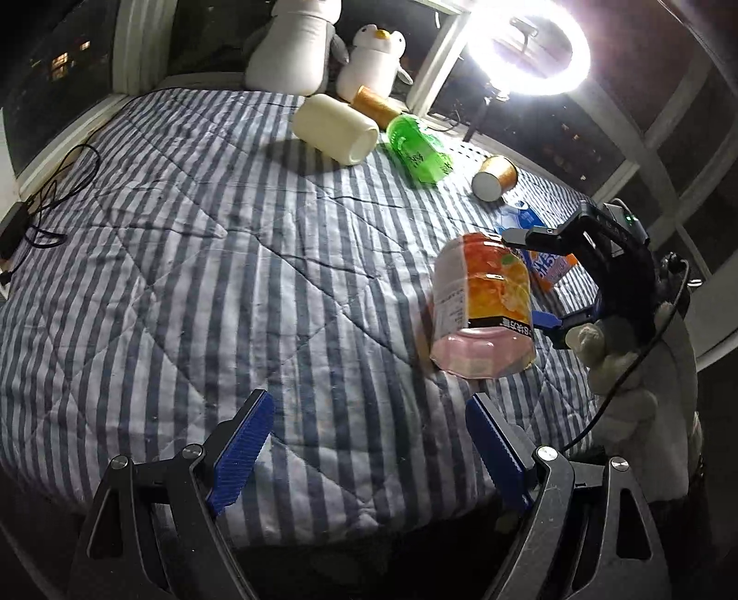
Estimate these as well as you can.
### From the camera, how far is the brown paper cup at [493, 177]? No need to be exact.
39 centimeters from the camera.

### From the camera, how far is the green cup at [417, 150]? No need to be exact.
36 centimeters from the camera.

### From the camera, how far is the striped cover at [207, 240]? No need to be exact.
22 centimeters from the camera.

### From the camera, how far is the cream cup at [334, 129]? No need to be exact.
30 centimeters from the camera.

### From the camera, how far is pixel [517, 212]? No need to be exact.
33 centimeters from the camera.

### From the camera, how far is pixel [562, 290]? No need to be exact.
38 centimeters from the camera.

